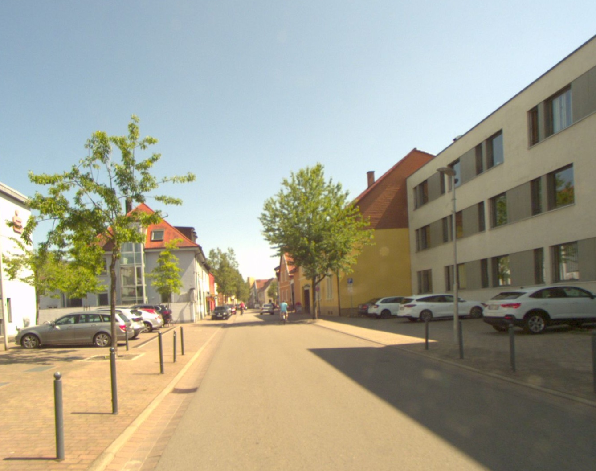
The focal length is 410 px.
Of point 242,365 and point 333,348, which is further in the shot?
point 333,348

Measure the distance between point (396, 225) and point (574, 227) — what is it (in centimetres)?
1636

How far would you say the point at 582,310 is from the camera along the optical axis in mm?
14044

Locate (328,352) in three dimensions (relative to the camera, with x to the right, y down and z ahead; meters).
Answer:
(0.92, 3.65, 12.50)

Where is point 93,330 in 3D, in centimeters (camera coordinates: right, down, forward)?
(-807, 364, 1473)

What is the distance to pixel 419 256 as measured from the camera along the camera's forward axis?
33.2 m

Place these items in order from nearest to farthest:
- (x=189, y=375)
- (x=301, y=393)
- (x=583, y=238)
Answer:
(x=301, y=393), (x=189, y=375), (x=583, y=238)

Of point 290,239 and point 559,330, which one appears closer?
point 559,330

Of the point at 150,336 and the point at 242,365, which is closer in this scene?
the point at 242,365

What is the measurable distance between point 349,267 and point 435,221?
700cm

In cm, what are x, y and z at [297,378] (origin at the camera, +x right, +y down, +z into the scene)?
(-2, 309, 849)

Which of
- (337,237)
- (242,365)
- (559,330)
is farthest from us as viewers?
(337,237)

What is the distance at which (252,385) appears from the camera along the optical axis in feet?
25.8

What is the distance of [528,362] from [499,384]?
271cm

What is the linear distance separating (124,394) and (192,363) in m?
4.00

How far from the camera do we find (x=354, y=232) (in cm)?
3432

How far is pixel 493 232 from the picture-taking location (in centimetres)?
2426

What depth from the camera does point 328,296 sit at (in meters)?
37.6

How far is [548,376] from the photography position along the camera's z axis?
26.5ft

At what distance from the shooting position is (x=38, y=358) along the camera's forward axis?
481 inches

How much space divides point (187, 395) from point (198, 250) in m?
33.1

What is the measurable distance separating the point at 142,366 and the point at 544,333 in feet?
41.4

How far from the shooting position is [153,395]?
286 inches
